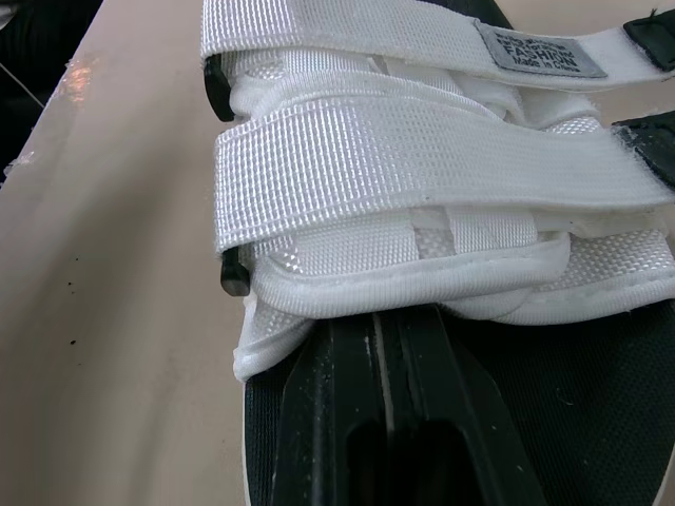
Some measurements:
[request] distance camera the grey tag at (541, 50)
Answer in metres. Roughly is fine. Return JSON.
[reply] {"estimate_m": 0.11}
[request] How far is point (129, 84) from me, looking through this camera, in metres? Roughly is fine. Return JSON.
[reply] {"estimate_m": 0.24}
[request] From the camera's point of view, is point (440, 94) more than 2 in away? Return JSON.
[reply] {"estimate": true}
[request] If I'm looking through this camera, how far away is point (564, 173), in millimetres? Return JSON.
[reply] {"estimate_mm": 81}
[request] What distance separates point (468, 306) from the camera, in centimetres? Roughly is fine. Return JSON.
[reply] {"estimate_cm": 8}
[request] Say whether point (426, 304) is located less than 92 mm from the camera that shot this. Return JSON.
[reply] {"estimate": true}
